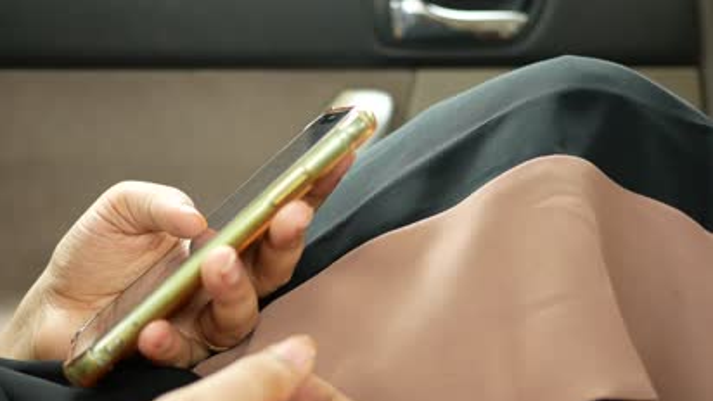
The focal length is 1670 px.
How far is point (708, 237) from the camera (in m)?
0.604
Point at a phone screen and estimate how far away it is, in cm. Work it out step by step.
Position in the image: (215, 222)
Endpoints: (70, 353), (350, 108)
Size in pixels = √((350 − 70)² + (353 − 108)²) = 372 px
True size ≈ 14.1 cm
Depth = focal length × true size ÷ size in pixels = 1670 × 14.1 ÷ 372 = 63.3 cm
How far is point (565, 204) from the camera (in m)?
0.585
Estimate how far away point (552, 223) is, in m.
0.581
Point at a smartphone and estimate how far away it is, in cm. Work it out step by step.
Position in the image: (231, 232)
Endpoints: (68, 377), (366, 111)
Size in pixels = √((366 − 68)² + (377 − 111)²) = 399 px
True size ≈ 13.8 cm
Depth = focal length × true size ÷ size in pixels = 1670 × 13.8 ÷ 399 = 57.8 cm
